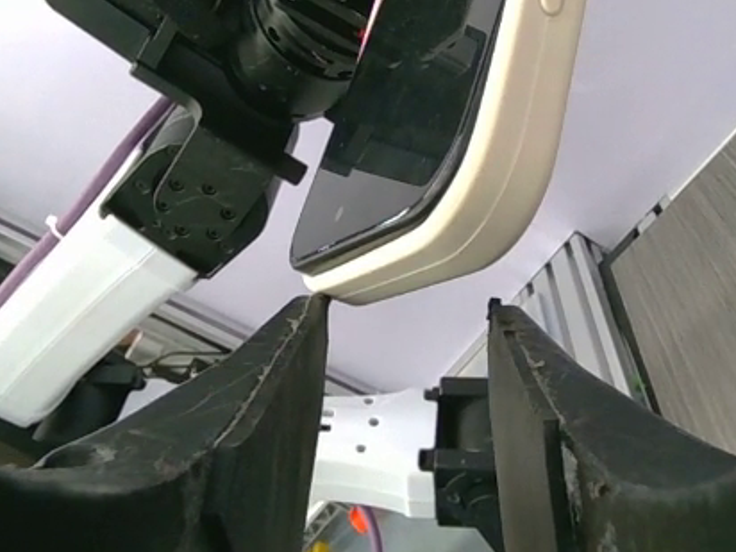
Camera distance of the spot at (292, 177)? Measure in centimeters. 32.2 cm.
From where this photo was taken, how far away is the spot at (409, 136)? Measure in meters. 0.117 m.
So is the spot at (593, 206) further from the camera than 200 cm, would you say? No.
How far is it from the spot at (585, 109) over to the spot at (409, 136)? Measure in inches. 23.5 in.
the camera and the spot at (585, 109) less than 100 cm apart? Yes.
